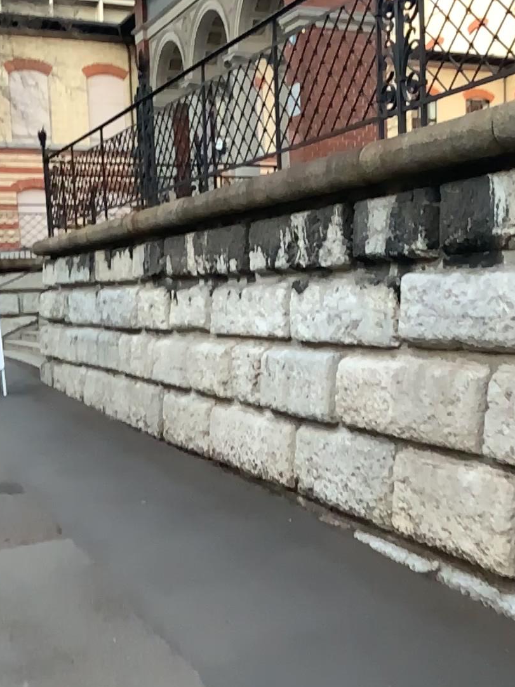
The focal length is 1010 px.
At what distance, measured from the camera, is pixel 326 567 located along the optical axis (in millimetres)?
4783

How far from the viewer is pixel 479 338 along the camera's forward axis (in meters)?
4.33

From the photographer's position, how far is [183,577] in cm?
464

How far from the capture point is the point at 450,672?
3.49 m

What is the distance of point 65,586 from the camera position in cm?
454

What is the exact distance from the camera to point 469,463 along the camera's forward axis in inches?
172

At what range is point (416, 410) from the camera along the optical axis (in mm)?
4760

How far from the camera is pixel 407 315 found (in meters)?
4.83

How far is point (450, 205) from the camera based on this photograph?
455cm
